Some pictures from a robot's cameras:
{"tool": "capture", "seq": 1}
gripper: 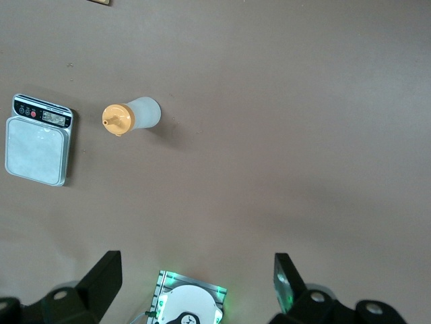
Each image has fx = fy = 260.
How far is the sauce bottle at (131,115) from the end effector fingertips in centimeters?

35.2 cm.

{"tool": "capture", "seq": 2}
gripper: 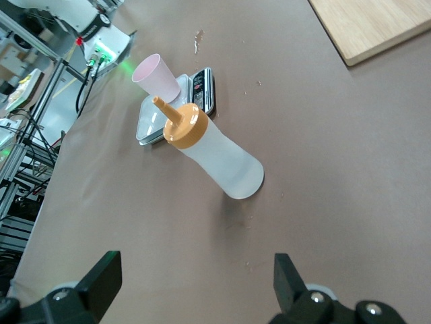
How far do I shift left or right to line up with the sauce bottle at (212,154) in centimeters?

Right 0.7 cm.

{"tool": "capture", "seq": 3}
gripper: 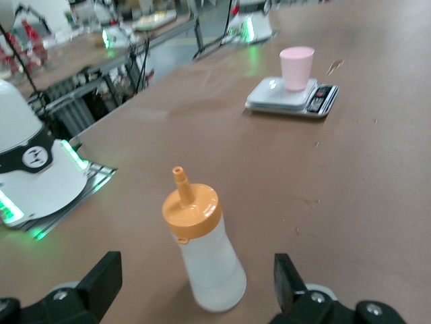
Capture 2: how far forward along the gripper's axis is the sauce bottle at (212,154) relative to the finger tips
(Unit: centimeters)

15.2 cm.

